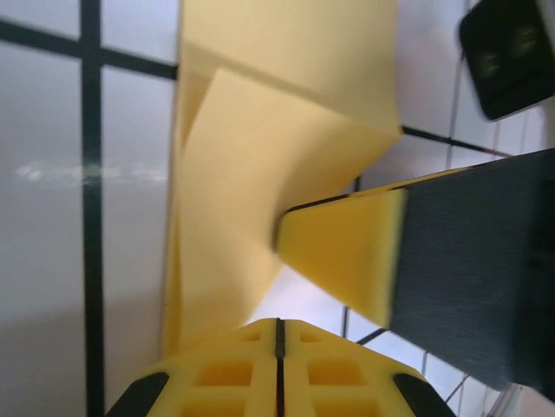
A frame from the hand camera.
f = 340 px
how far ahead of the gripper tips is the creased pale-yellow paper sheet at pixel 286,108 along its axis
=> That'd be 4.0 cm.
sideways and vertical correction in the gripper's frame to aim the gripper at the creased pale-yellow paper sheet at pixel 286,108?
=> You'd move 0.2 cm right and 5.3 cm up.
